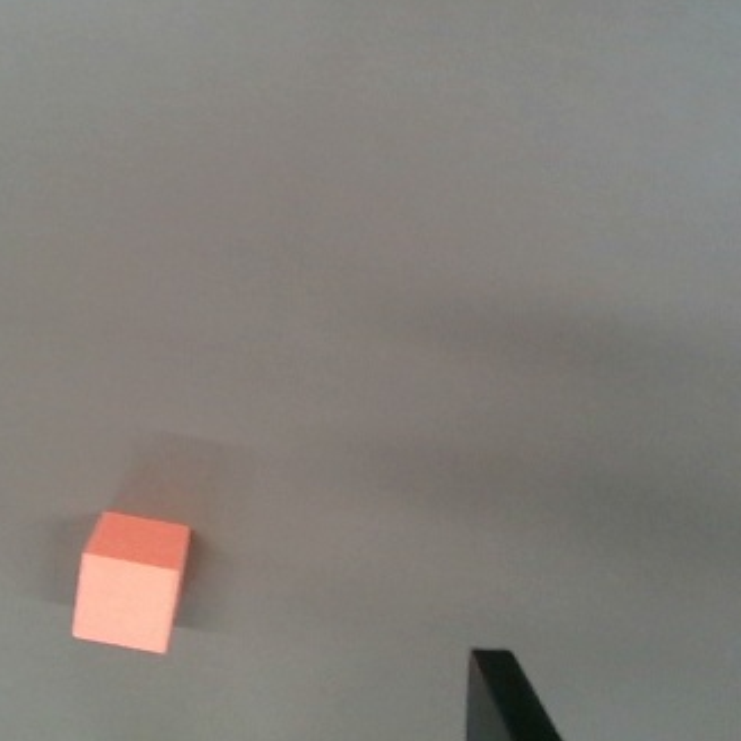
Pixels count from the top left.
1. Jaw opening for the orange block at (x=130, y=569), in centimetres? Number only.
6.2
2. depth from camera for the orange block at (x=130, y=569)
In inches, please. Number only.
21.6
